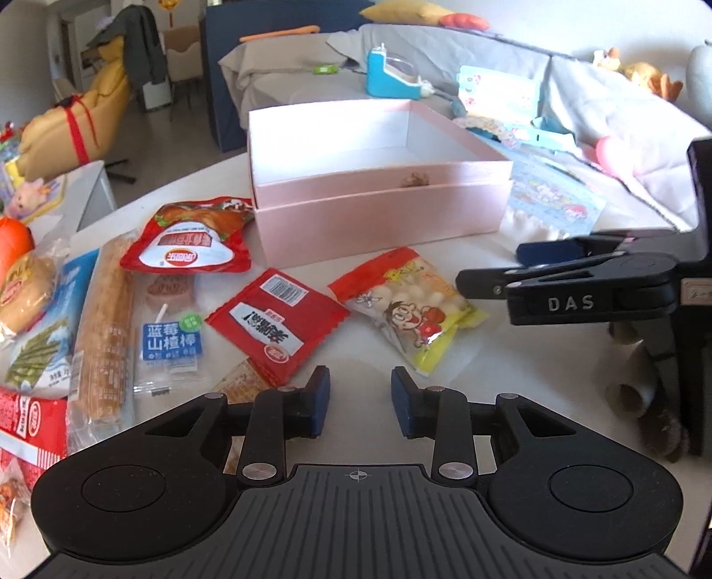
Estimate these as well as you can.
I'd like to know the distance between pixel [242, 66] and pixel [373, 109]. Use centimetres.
About 132.3 centimetres.
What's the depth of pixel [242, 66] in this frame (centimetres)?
Depth: 121.4 centimetres.
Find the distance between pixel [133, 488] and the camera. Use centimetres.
Maybe 4.6 centimetres.
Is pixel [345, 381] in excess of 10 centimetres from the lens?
yes
